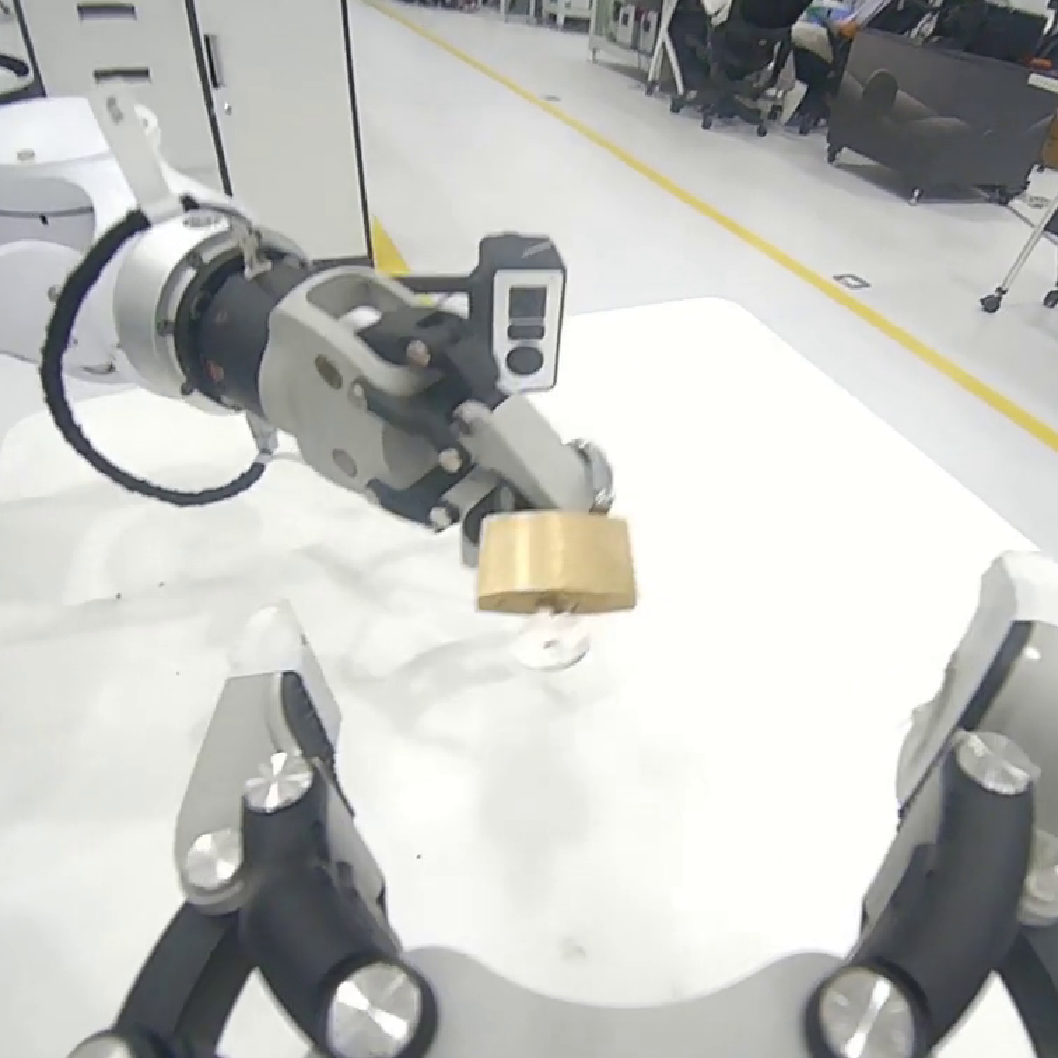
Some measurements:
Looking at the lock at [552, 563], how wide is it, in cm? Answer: 3.1 cm
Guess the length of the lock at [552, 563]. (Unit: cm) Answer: 4.8 cm
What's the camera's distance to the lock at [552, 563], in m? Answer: 0.197 m
